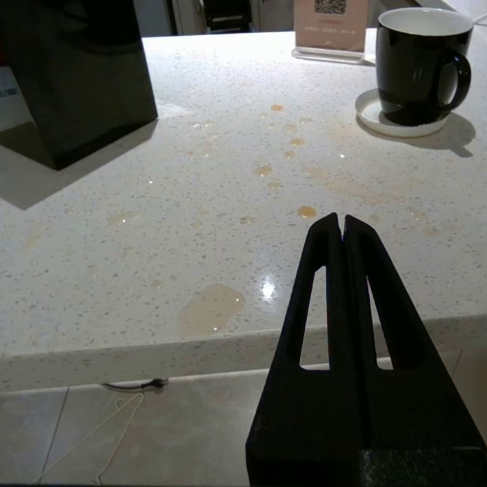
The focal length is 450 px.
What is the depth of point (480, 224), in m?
0.362
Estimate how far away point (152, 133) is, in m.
0.479
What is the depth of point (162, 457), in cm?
110.4
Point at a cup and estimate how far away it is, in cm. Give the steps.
Pixel: (420, 65)
Edge pixels: (376, 64), (470, 69)
Size in pixels = sqrt((470 - 376)**2 + (69 - 64)**2) = 94 px
Real size ~ 9.5 cm
Distance from the camera = focal length * real size / size in pixels = 450 * 9.5 / 94 = 45.5 cm
